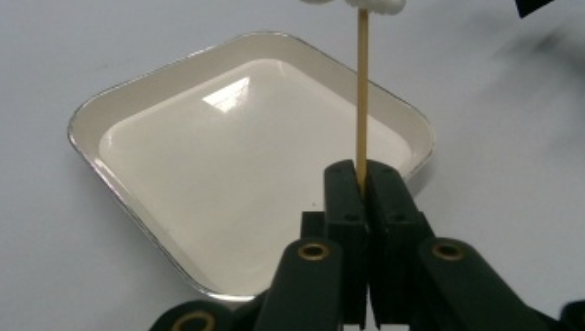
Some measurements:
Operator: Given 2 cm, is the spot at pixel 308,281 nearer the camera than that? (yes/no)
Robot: No.
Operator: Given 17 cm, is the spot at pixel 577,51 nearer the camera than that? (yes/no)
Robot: No.
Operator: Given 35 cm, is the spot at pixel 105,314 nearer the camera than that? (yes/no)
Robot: Yes.
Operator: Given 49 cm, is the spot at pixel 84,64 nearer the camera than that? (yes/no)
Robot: Yes.
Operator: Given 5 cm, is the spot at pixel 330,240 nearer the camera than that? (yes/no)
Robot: No.
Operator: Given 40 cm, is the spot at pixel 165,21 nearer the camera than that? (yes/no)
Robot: Yes.
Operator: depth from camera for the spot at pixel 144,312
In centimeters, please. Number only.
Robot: 15.2
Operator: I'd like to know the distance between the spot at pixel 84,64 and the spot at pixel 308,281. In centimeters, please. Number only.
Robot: 25.7
